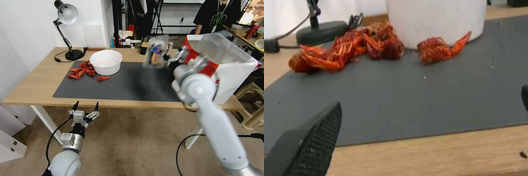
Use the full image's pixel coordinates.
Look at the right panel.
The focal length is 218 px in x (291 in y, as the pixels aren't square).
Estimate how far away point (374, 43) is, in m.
0.40
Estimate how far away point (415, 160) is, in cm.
16.4
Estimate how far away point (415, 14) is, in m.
0.36
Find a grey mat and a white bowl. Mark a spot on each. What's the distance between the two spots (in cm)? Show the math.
Grey mat: pixel (448, 89), depth: about 25.2 cm
White bowl: pixel (436, 6), depth: about 34.9 cm
Difference in the image plane: about 9.7 cm
Depth difference = 34.9 - 25.2 = 9.7 cm
Total distance = sqrt(difference in the image plane^2 + depth difference^2) = sqrt(9.7^2 + 9.7^2) = 13.7 cm
